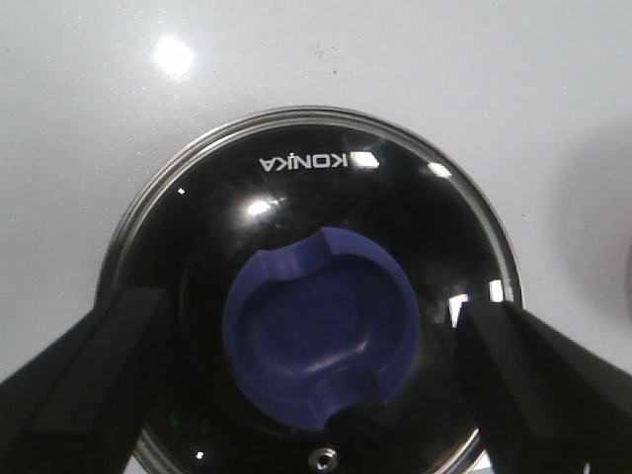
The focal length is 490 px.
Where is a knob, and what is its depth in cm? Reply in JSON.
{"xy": [322, 342], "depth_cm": 14.6}
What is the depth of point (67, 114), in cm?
28.7
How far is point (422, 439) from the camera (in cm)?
18.2
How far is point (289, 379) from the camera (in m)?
0.14
